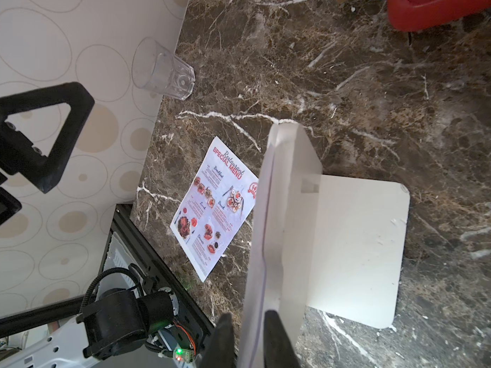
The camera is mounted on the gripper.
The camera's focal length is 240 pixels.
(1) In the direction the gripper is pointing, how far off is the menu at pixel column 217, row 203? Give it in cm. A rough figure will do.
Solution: 30 centimeters
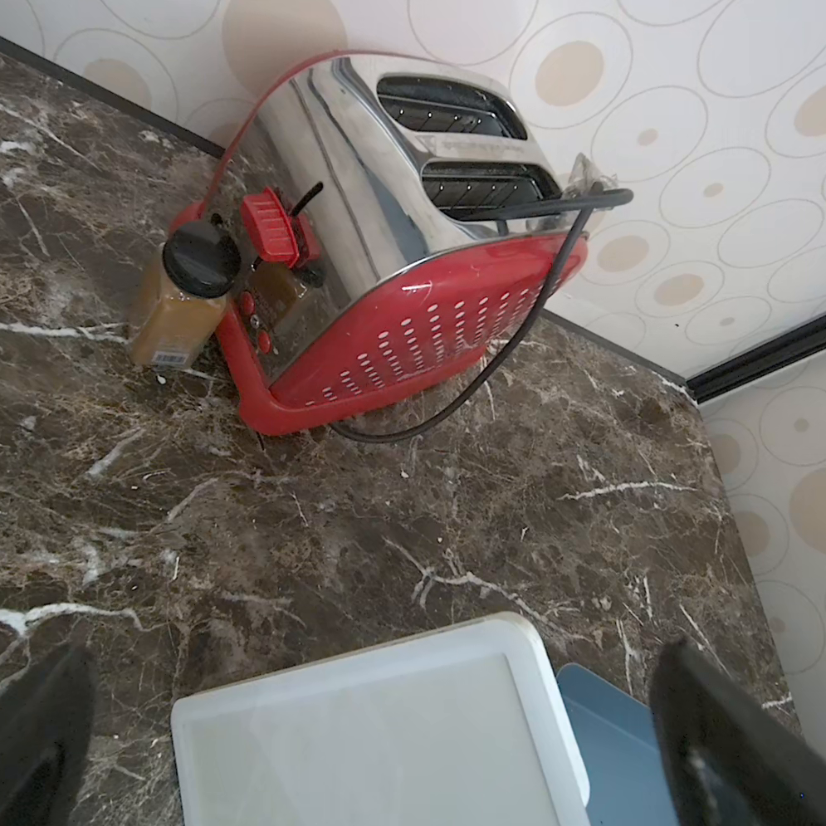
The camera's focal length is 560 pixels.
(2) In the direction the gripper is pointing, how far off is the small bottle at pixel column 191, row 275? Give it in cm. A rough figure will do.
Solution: 24 centimeters
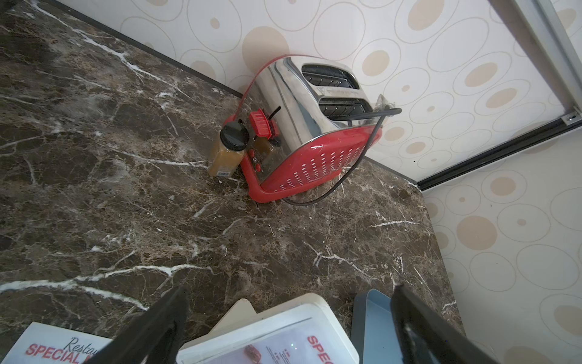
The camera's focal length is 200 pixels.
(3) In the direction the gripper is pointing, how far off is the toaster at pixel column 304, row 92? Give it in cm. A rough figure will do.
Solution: 26 centimeters
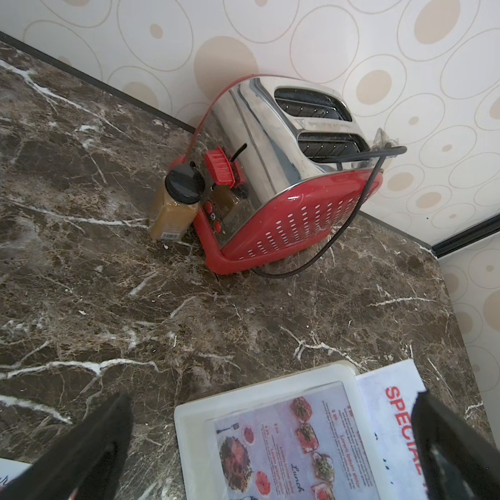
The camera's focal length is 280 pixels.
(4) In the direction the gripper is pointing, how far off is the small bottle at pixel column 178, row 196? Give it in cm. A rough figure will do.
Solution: 24 centimeters
